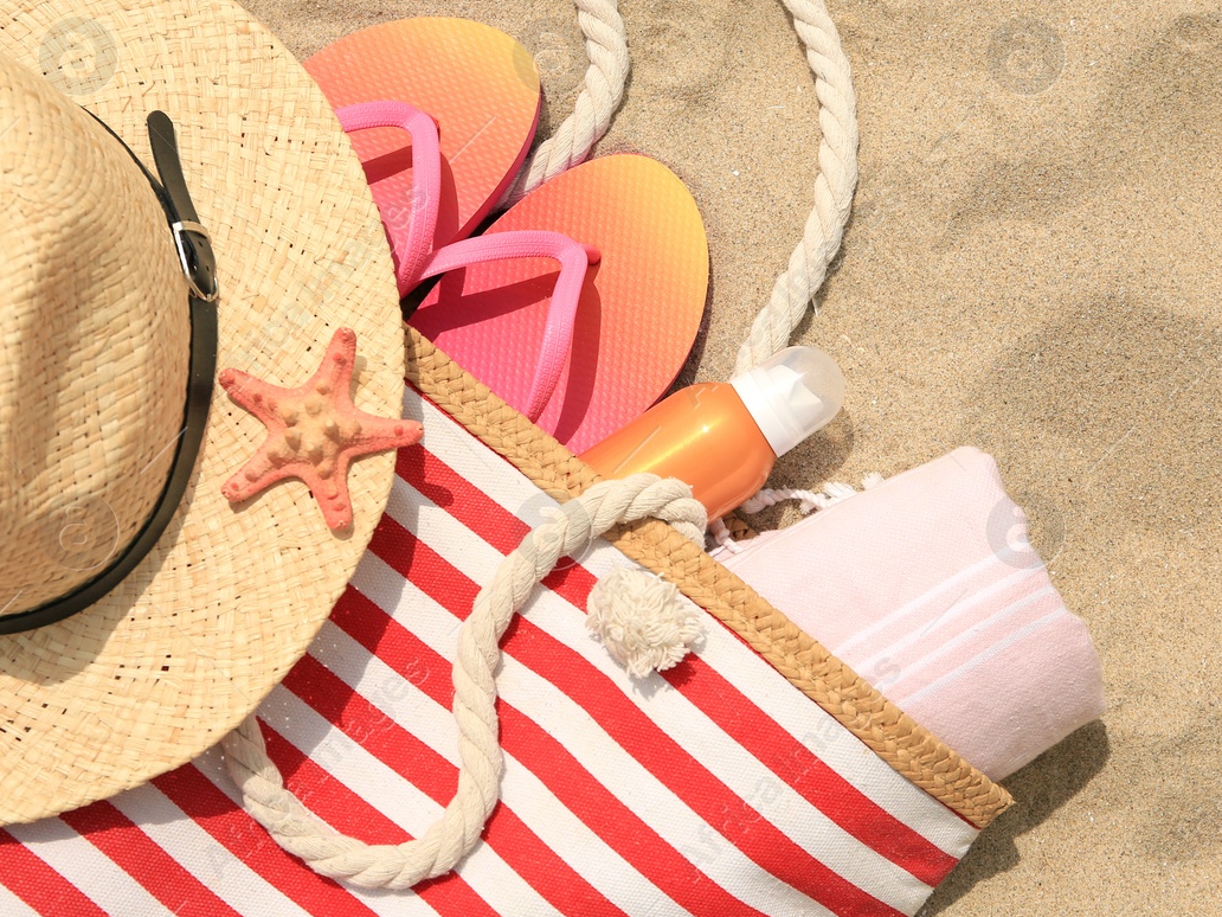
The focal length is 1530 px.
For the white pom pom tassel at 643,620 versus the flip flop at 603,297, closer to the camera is the white pom pom tassel.
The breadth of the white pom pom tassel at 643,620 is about 47 mm.
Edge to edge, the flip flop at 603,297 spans 110 mm.
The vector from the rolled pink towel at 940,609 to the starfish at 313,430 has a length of 255 mm.
